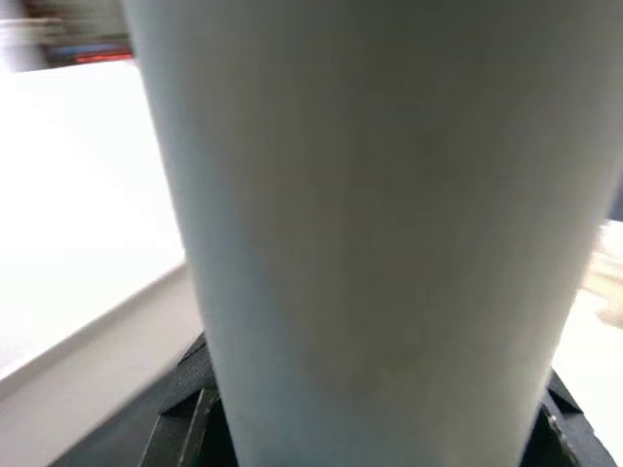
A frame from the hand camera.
Q1. Along the viewing direction, how far away is the leg @ (389, 225), in inches? Return JSON.
A1. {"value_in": 1.5}

Q2. Not the pixel distance, the real one: how far is the leg @ (389, 225) from pixel (325, 413), in inches? Return JSON.
A2. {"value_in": 1.2}

Q3. Depth of pixel (181, 167) from the viewer, in inches? Return JSON.
A3. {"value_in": 1.7}

Q4. Q: distance between pixel (468, 147) and pixel (247, 55), in inches? Return JSON.
A4. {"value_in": 0.9}

